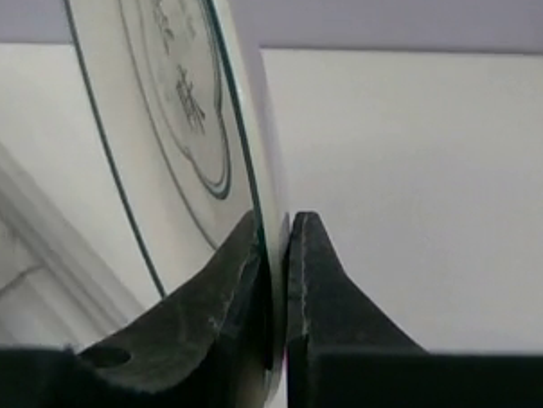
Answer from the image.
The camera sees the white plate at (157, 53) at a depth of 18.0 cm.
The spot at pixel (121, 319) sits 53.4 cm from the camera.
Seen from the camera, the spot at pixel (410, 272) lies at a depth of 58.0 cm.
The Euclidean distance from the spot at pixel (410, 272) to the white plate at (157, 53) measures 43.5 cm.
Between the spot at pixel (448, 99) and the spot at pixel (365, 389), the one closer to the camera is the spot at pixel (365, 389).
The direct distance between the spot at pixel (385, 92) and the spot at pixel (130, 60) works out to 46.0 cm.
Measured from the camera, the spot at pixel (385, 92) is 63.0 cm away.
